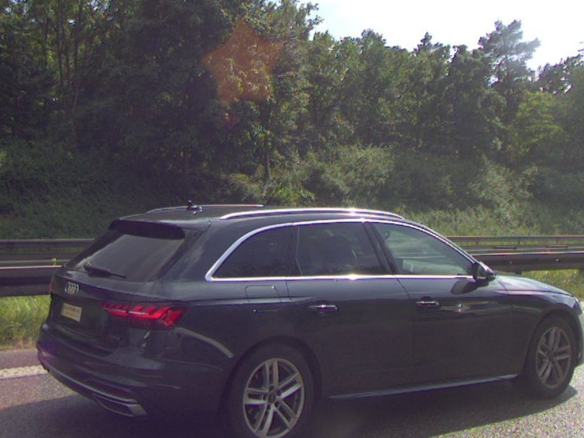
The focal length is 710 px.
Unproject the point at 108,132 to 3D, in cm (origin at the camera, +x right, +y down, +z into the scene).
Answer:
(-1111, -504, 4164)

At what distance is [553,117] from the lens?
229ft

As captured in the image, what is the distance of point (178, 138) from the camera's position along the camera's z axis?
1355 inches

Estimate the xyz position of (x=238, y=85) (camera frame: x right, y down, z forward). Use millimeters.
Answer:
(-2789, -6456, 35539)

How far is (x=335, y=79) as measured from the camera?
209 feet

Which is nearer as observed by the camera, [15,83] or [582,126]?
[15,83]

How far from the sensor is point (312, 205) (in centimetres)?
4470

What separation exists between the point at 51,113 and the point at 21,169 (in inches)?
327

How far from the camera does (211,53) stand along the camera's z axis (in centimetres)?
3654

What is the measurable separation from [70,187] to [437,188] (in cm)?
2736

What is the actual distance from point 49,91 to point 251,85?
17.0m

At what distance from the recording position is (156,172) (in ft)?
127

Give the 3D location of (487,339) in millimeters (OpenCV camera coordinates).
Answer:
(1400, 854, 5605)

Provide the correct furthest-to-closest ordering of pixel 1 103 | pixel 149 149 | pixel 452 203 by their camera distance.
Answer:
pixel 452 203
pixel 149 149
pixel 1 103

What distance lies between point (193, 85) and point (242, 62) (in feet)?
10.2

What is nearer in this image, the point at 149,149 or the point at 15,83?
the point at 15,83

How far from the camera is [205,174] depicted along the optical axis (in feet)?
140

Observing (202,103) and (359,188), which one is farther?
(359,188)

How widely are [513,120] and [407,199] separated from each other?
2214 centimetres

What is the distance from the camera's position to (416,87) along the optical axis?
5848 cm

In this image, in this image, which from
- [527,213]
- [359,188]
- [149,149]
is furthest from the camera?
[527,213]

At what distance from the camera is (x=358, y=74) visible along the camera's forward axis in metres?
62.1

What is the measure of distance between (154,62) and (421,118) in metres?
34.4
